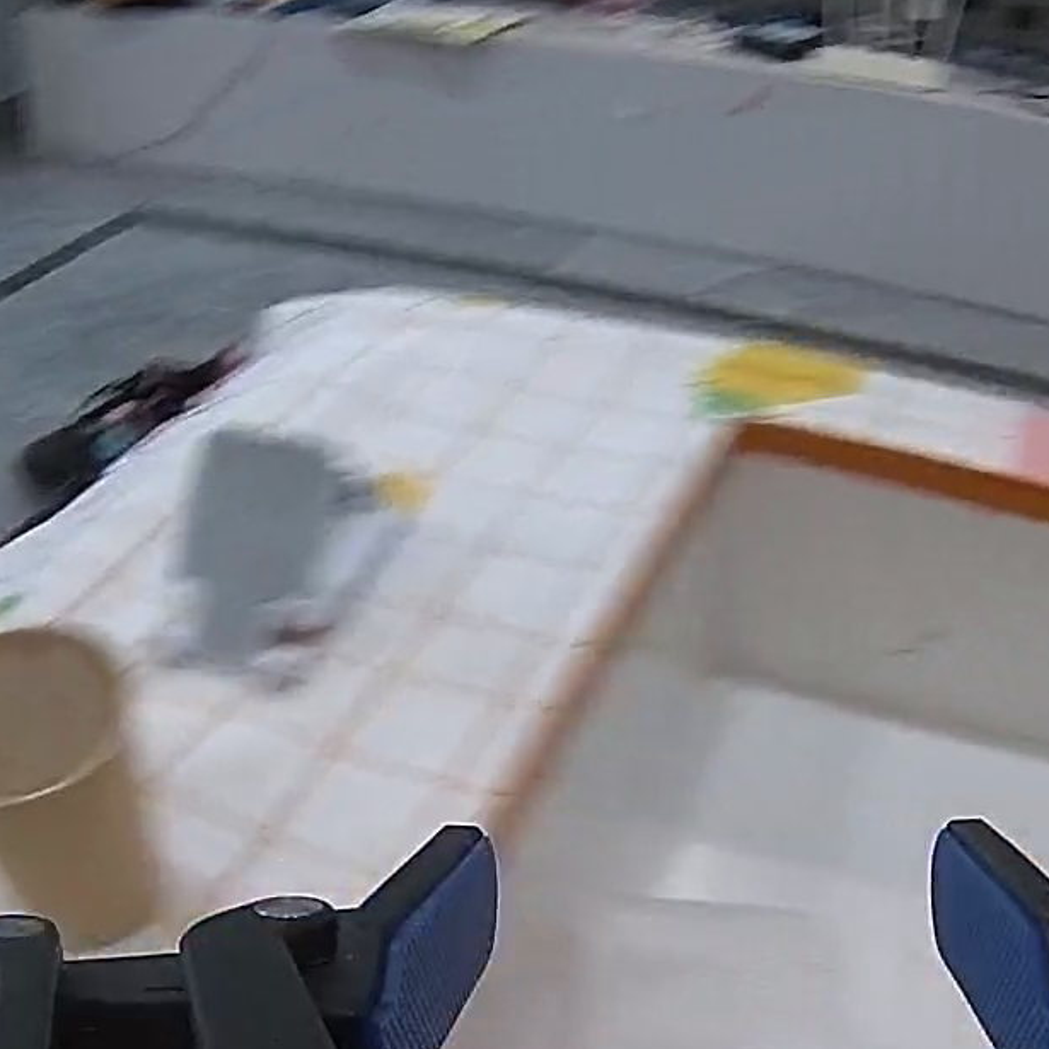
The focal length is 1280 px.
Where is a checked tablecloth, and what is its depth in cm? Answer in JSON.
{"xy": [435, 382], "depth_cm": 68.3}
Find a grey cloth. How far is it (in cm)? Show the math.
Position in the image: (273, 553)
Edge pixels: (269, 675), (308, 437)
Apparent span = sqrt((308 - 269)^2 + (675 - 437)^2) = 241 px
Real span: about 9.6 cm
Depth = focal length * real span / apparent span = 1280 * 9.6 / 241 = 51.0 cm
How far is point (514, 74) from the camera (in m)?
1.849
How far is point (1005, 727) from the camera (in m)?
0.476
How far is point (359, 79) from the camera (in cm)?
191.9
